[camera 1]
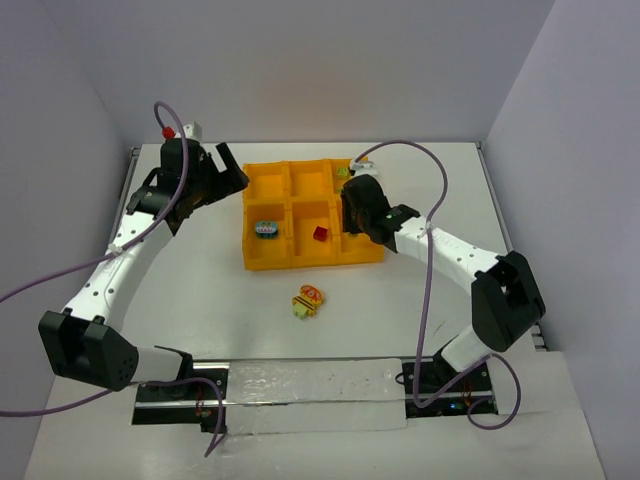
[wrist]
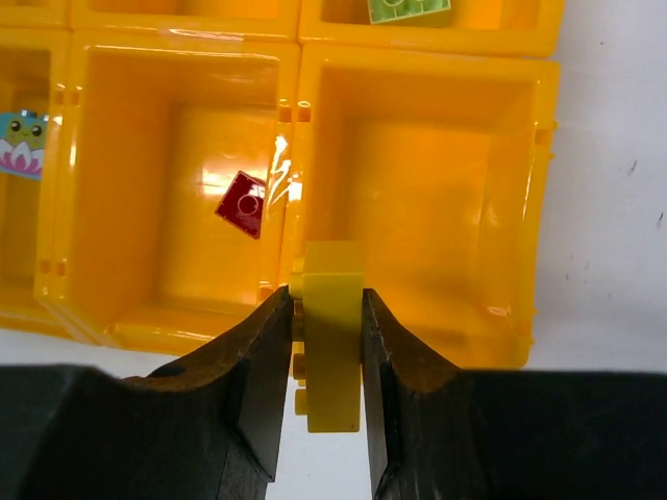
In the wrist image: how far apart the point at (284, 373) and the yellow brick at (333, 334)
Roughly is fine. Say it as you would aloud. two centimetres
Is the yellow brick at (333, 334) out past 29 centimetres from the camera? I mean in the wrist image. no
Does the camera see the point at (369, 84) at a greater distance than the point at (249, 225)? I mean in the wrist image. no
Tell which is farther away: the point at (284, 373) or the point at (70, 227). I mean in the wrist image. the point at (70, 227)
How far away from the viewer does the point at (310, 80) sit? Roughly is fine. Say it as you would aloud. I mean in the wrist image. nineteen centimetres
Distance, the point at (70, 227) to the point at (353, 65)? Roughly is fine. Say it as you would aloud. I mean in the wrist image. sixteen centimetres
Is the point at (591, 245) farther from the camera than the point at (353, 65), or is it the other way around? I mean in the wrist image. the point at (591, 245)
